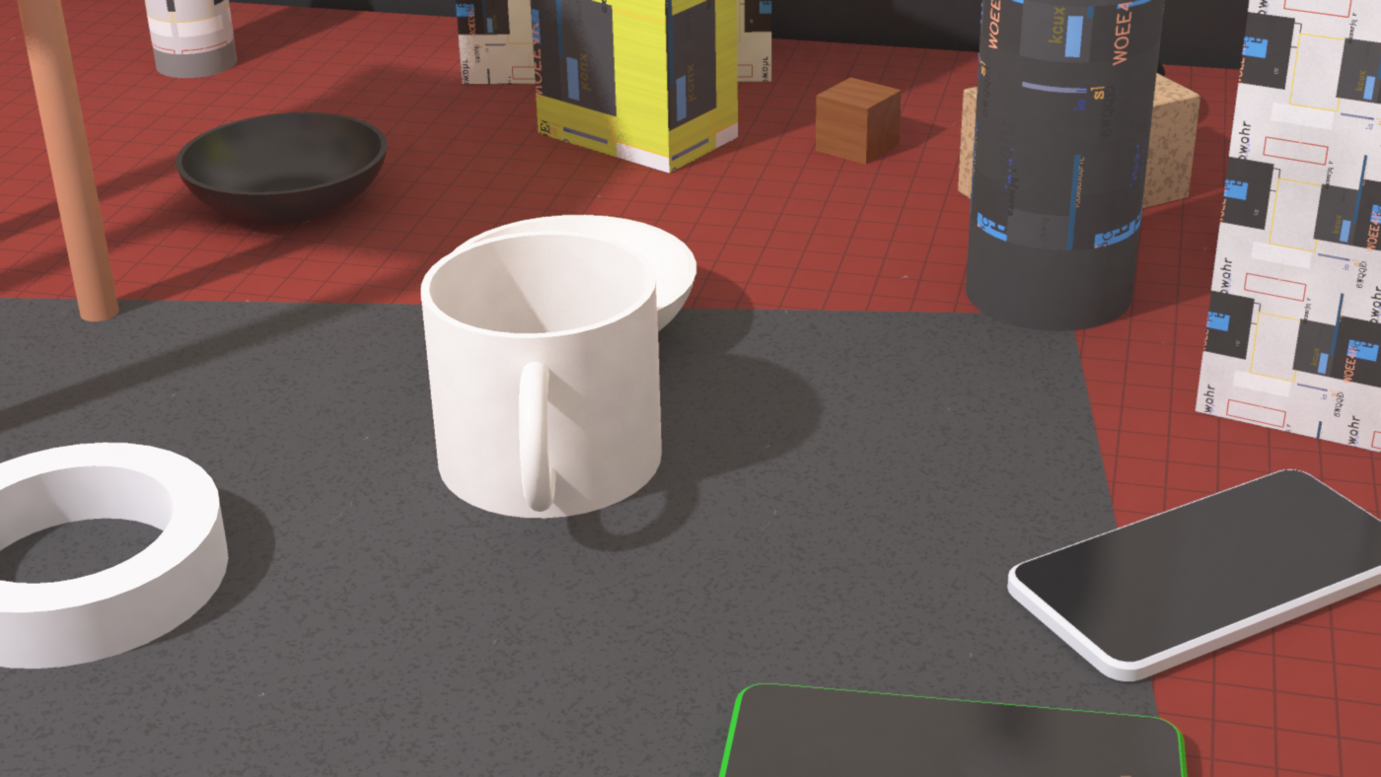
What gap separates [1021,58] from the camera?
0.802 meters

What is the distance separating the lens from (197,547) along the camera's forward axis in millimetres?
681

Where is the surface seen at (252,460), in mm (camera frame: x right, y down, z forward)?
(-177, 29, 775)

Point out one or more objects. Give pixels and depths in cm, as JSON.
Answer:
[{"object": "phone", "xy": [1202, 574], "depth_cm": 68.2}, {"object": "bowl", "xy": [282, 166], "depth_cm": 101.6}]

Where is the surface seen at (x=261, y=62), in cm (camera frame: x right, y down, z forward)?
(-26.1, -19.9, 117.1)

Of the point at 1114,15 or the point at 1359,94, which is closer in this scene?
the point at 1359,94

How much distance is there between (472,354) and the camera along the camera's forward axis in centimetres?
70.7

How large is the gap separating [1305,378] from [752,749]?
0.300m

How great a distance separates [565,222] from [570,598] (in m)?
0.256

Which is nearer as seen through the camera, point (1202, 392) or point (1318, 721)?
point (1318, 721)

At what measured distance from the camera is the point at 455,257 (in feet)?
2.479

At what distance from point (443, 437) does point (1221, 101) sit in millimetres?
556

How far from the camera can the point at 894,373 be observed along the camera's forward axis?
827mm

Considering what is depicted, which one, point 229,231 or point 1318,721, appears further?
point 229,231

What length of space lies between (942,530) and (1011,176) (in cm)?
18.5

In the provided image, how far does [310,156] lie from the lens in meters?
1.019

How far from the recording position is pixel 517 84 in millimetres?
1132

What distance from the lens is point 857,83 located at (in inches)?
40.81
